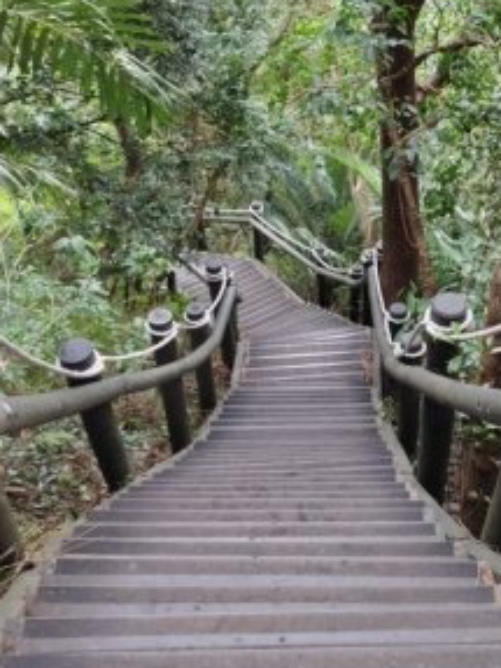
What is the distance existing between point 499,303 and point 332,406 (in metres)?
4.48

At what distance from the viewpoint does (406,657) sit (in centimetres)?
197

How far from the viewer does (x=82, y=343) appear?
3625mm

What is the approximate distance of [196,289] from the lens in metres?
13.3

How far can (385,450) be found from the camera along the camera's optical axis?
5.83 meters

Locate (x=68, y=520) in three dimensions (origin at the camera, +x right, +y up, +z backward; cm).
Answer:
(-76, -80, -371)

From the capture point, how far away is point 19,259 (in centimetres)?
563

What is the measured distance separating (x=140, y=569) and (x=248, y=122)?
5300 mm

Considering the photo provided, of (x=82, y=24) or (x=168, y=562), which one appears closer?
(x=168, y=562)

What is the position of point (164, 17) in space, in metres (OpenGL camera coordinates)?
(-0.60, 2.25, -6.37)

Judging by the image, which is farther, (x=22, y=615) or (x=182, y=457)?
(x=182, y=457)

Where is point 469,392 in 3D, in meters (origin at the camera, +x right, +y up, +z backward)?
(0.72, -0.19, -2.77)

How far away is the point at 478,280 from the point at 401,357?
689 mm

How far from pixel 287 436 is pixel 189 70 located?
2.88 metres

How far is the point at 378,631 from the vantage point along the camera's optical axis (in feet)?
7.14

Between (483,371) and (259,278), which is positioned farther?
(259,278)

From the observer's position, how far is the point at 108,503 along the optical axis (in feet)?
12.8

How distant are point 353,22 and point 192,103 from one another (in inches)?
64.9

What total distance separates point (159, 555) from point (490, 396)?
1260 mm

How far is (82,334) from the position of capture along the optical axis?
6335 millimetres

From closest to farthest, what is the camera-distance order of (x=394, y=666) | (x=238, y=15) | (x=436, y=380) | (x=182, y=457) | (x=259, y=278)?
1. (x=394, y=666)
2. (x=436, y=380)
3. (x=182, y=457)
4. (x=238, y=15)
5. (x=259, y=278)

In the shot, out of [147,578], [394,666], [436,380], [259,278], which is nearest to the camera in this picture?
[394,666]

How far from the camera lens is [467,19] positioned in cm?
669
